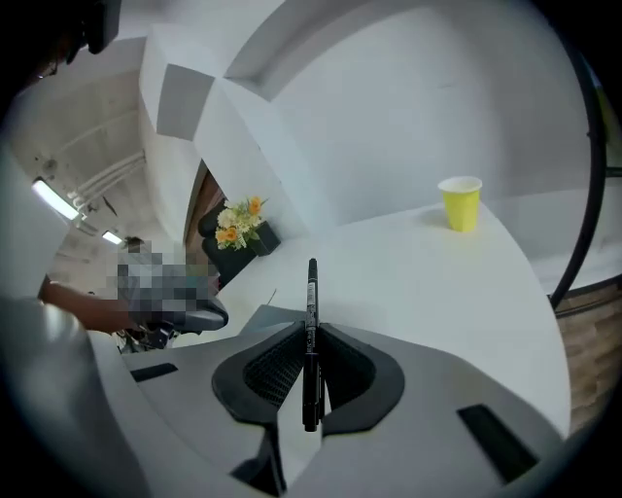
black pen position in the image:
(311, 302)
